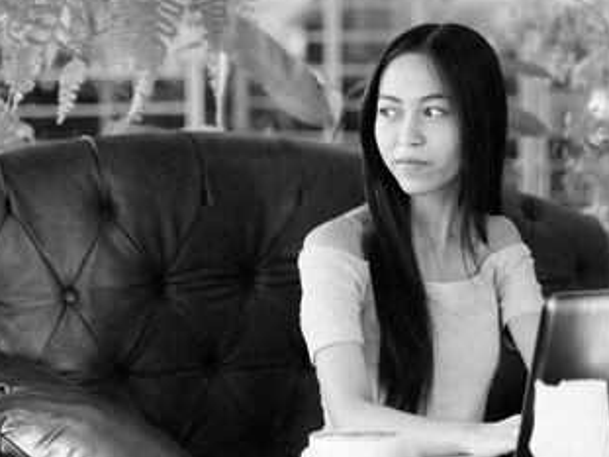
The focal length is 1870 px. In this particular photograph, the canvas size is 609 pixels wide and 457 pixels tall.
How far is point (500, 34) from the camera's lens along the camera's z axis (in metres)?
4.47

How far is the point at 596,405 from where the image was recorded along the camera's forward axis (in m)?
1.58

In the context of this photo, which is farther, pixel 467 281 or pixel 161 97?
pixel 161 97

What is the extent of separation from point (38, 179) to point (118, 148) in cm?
15

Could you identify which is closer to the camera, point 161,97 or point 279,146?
point 279,146

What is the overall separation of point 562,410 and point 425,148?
90cm

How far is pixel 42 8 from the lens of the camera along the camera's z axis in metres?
3.02

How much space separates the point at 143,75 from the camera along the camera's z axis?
312cm

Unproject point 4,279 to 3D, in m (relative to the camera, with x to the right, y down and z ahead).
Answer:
(-0.45, 0.08, 2.79)

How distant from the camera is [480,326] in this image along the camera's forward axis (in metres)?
2.49

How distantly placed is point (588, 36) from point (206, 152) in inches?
58.1

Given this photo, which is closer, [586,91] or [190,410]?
[190,410]

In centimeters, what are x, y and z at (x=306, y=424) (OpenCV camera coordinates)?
(0, 31, 292)

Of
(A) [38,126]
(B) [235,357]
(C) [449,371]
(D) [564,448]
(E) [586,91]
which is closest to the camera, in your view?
(D) [564,448]

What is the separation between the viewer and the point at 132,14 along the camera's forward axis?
310cm

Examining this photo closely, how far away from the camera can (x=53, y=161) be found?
289cm

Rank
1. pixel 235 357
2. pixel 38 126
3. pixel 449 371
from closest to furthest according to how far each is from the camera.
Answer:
1. pixel 449 371
2. pixel 235 357
3. pixel 38 126

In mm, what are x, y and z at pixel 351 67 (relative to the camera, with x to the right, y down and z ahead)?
(139, -475, 5558)

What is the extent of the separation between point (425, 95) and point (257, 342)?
63 cm

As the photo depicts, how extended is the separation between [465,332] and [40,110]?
124 centimetres

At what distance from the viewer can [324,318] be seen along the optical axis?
92.3 inches

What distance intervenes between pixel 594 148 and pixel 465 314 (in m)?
1.72

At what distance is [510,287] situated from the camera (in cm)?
254
